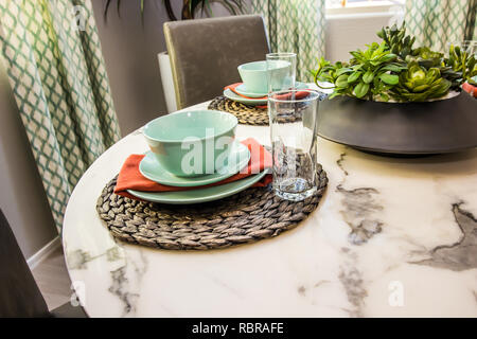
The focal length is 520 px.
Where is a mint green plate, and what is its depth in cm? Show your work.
Pixel: (199, 192)
Endpoints: (127, 192), (267, 173)
Size in pixels = sqrt((267 - 127)^2 + (192 - 173)^2) = 141 px
Physical size ≈ 22.3 cm
Distance from the camera = focal length * physical size / size in pixels = 520 * 22.3 / 141 = 82.2 cm
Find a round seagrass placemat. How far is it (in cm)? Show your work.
Pixel: (205, 218)
Endpoints: (105, 222), (315, 208)
Size in pixels = sqrt((315 - 105)^2 + (222 - 208)^2) = 210 px
Physical size ≈ 31.7 cm
Distance from the camera = focal length * physical size / size in pixels = 520 * 31.7 / 210 = 78.5 cm
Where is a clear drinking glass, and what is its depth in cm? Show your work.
Pixel: (294, 142)
Endpoints: (294, 90), (295, 200)
Size in pixels = sqrt((295 - 294)^2 + (200 - 90)^2) = 110 px
Physical size ≈ 18.3 cm
Distance from the camera = focal length * physical size / size in pixels = 520 * 18.3 / 110 = 86.5 cm
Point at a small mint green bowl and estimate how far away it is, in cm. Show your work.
Pixel: (191, 141)
Endpoints: (148, 145), (234, 136)
Size in pixels = sqrt((234 - 148)^2 + (145 - 136)^2) = 86 px
Physical size ≈ 13.9 cm
Distance from the camera = focal length * physical size / size in pixels = 520 * 13.9 / 86 = 84.0 cm
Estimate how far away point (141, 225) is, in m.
0.78
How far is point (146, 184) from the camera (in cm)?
83.6
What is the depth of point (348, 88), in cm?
93.4
